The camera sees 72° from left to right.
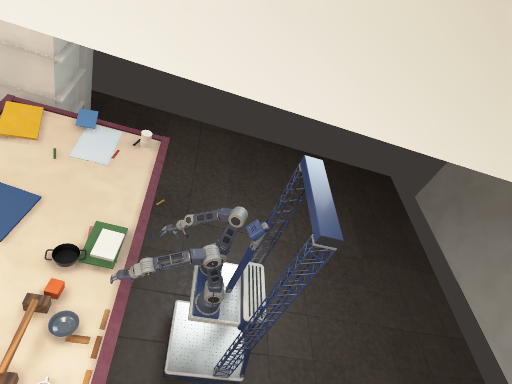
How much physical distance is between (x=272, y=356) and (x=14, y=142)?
109.30 inches

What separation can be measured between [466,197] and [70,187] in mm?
4972

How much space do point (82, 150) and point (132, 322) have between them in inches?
58.53

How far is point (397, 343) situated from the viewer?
12.216 ft

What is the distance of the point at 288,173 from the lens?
5.180 m

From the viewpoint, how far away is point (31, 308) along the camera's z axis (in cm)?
183.8

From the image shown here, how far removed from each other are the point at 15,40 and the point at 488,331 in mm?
5738

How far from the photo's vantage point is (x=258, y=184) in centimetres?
475.9

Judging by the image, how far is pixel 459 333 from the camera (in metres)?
4.138

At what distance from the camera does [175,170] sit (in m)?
4.382

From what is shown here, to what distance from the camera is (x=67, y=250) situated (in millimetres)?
2255

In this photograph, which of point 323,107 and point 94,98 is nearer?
point 323,107

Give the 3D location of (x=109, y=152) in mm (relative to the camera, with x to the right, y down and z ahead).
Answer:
(-1248, -337, 2990)

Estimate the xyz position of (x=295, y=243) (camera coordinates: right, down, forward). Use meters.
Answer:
(0.476, 0.620, 4.226)

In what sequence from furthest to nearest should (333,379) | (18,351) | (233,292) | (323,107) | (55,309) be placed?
(333,379) > (233,292) > (55,309) > (18,351) > (323,107)

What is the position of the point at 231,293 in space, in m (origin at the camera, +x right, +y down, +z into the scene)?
(-0.165, 0.683, 2.362)

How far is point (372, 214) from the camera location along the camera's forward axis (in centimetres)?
520.0

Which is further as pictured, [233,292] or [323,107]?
[233,292]

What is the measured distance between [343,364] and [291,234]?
1535 mm

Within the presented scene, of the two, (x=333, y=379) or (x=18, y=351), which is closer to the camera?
(x=18, y=351)

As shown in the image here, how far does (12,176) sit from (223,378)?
7.057 feet

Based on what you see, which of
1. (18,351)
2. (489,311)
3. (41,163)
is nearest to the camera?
(18,351)

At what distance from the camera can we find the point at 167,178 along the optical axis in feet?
13.896
